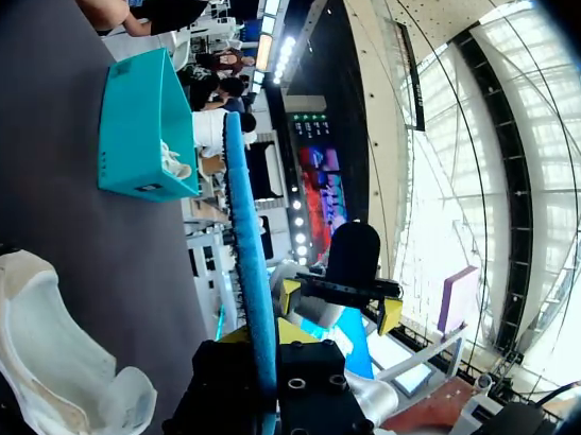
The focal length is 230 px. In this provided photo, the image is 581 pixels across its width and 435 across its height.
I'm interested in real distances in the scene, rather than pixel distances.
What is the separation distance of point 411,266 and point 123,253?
622.5cm

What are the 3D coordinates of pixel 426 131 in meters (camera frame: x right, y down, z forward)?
(3.872, -2.492, 5.192)

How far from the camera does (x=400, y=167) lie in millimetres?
5709

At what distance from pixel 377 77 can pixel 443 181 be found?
10.787 ft

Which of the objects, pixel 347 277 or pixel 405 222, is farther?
pixel 405 222

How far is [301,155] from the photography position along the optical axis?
260.79 inches

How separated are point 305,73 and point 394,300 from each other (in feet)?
24.729

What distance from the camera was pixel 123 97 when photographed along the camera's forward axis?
30.1 centimetres

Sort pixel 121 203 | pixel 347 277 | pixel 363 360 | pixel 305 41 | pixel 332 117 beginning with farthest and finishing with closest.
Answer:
pixel 332 117 > pixel 305 41 > pixel 363 360 > pixel 121 203 > pixel 347 277

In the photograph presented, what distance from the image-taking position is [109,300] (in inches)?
10.94

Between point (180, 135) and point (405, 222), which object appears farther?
point (405, 222)

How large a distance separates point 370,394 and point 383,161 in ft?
19.991

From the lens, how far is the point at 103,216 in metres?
0.309

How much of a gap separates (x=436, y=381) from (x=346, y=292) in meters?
3.277

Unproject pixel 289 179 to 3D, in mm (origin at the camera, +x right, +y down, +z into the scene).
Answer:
(-25, -1139, 6740)

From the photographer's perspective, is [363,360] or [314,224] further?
[314,224]

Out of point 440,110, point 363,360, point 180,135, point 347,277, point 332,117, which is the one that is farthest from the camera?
point 332,117

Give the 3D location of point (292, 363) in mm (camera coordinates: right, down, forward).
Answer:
(2, 51, 66)

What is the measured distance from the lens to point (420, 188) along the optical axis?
5.517 meters

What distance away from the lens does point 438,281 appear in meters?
4.346

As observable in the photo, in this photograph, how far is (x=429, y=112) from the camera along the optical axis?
16.098ft

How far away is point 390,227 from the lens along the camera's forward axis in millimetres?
5847

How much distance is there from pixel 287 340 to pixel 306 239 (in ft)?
22.013
